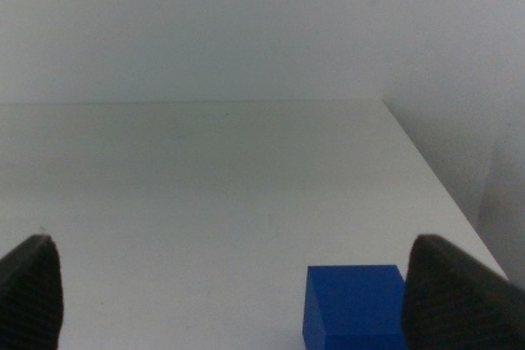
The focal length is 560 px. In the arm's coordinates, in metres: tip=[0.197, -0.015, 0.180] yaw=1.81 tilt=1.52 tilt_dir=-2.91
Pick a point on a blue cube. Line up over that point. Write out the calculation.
Blue cube: at (354, 305)
Going straight down, the gripper lands: below the picture
Offset right in the picture ≈ 0.067 m
Offset up in the picture ≈ 0.129 m
Picture right, in the arm's axes = (cos(yaw), sin(yaw)) = (cos(1.81), sin(1.81)) = (-0.237, 0.972)
Picture up, in the arm's axes = (-sin(yaw), cos(yaw)) = (-0.972, -0.237)
Move = offset right × picture right + offset up × picture up = 0.067 × (-0.237, 0.972) + 0.129 × (-0.972, -0.237) = (-0.141, 0.035) m
New position = tip + move = (0.197, -0.015) + (-0.141, 0.035) = (0.056, 0.020) m
Length of the move = √((-0.141)² + 0.035²) = 0.145 m
Lined up to begin with (within 0.02 m)? 0.145 ≥ 0.02, so no
